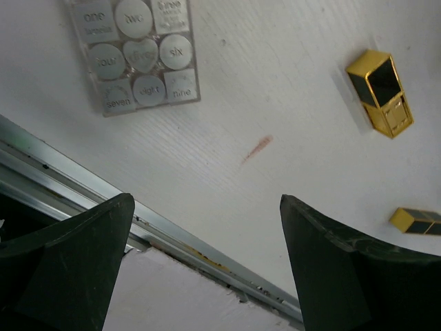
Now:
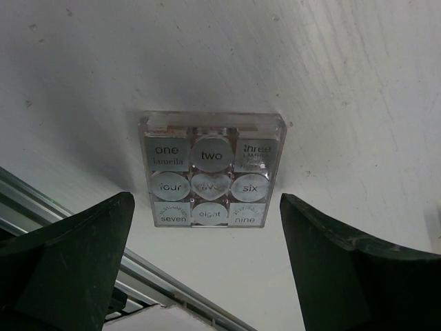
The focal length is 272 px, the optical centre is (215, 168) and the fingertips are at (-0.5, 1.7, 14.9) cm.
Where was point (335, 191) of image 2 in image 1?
[252, 59]
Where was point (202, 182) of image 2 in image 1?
[133, 51]
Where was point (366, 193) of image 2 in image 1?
[277, 58]
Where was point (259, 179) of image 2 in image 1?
[180, 40]
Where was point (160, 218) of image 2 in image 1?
[106, 105]
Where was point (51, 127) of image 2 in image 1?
out of view
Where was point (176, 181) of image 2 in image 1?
[111, 54]
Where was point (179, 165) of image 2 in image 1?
[109, 33]
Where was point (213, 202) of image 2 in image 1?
[148, 74]
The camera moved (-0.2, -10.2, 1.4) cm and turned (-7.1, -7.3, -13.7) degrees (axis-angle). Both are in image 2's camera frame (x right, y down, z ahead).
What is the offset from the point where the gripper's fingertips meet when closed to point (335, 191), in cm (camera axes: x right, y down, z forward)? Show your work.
Same point in image 1: (252, 59)
Lens distortion: small
Without the rotation = (252, 59) rotated by (7.1, 7.3, 13.7) degrees = (323, 31)
Disparity in y = 31 - 191 = -160 px
Pixels from centre = 31 - 168 = -137 px
Depth = (focal length * move down - pixels from centre * move ahead) / disparity = (272 * (-10.2) - (-137) * 1.4) / (-160) = (-2774.4 - (-191.8)) / (-160) = -2582.6 / (-160) = 16.1 cm
Right of the camera = (x - centre x) * depth / focal length = (335 - 215) * 16.1 / 272 = 7.1 cm
Down from the camera = (y - centre y) * depth / focal length = (191 - 168) * 16.1 / 272 = 1.4 cm
Offset = (right, down, depth) - fingertips = (7.1, 1.4, 16.1) - (-0.5, 1.7, 14.9) = (7.6, -0.3, 1.2) cm
If I closed now, would that point be between the fingertips? no
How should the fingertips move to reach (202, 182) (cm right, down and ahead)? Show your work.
Same point in image 1: (133, 51)
Lens distortion: small
Without the rotation = (133, 51) rotated by (7.1, 7.3, 13.7) degrees = (200, -1)
Disparity in y = -1 - 182 = -183 px
Pixels from centre = -1 - 168 = -169 px
Depth = (focal length * move down - pixels from centre * move ahead) / disparity = (272 * (-10.2) - (-169) * 1.4) / (-183) = (-2774.4 - (-236.6)) / (-183) = -2537.8 / (-183) = 13.9 cm
Right of the camera = (x - centre x) * depth / focal length = (202 - 215) * 13.9 / 272 = -0.7 cm
Down from the camera = (y - centre y) * depth / focal length = (182 - 168) * 13.9 / 272 = 0.7 cm
Offset = (right, down, depth) - fingertips = (-0.7, 0.7, 13.9) - (-0.5, 1.7, 14.9) = (-0.2, -1.0, -1.0) cm
If I closed now, would that point be between the fingertips? maybe
